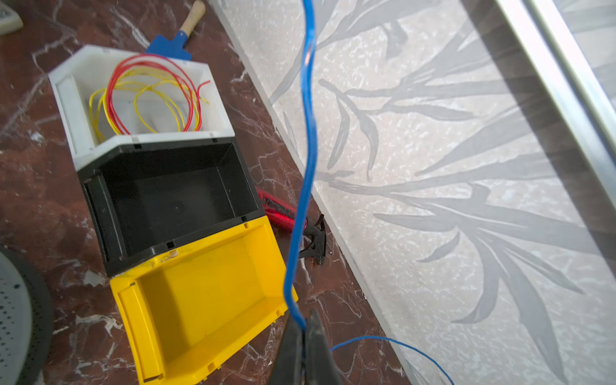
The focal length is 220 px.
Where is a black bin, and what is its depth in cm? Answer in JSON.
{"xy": [170, 193], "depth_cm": 31.9}
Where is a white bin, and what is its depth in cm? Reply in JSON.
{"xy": [82, 75], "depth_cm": 26.7}
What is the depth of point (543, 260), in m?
0.304
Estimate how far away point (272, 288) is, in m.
0.327
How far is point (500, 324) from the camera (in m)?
0.366
